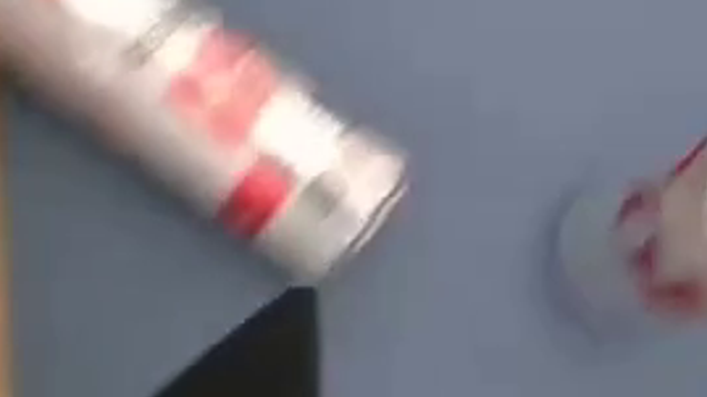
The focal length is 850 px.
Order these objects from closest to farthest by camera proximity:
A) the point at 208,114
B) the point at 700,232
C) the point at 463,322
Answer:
the point at 700,232, the point at 208,114, the point at 463,322

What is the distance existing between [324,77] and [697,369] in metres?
0.208

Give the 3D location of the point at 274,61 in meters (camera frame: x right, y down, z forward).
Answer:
(-0.031, -0.057, 0.367)

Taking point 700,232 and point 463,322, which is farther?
point 463,322

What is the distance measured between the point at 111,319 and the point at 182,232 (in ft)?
0.136

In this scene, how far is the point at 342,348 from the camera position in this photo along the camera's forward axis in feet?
1.141

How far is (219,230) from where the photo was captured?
0.350 m

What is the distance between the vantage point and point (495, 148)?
0.373 metres

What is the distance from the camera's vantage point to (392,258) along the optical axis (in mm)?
357

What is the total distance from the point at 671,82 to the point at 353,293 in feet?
0.592

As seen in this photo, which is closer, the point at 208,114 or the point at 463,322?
the point at 208,114

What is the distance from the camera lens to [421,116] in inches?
14.61

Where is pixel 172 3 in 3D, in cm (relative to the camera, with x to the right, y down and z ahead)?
(-6.2, -6.8, 31.4)

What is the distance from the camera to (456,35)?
38.1cm

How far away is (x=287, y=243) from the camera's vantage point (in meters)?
0.303

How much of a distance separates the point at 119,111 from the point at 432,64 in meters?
0.138

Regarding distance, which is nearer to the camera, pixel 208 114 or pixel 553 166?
pixel 208 114

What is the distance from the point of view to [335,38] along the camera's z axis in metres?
0.373

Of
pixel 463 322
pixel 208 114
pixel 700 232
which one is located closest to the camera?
pixel 700 232

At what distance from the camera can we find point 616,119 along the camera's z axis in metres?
0.383

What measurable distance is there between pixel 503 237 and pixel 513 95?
2.54 inches

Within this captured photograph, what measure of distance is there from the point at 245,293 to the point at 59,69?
10.7 cm

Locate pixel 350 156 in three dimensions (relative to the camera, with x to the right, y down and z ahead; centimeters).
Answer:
(0.0, -1.5, 30.7)
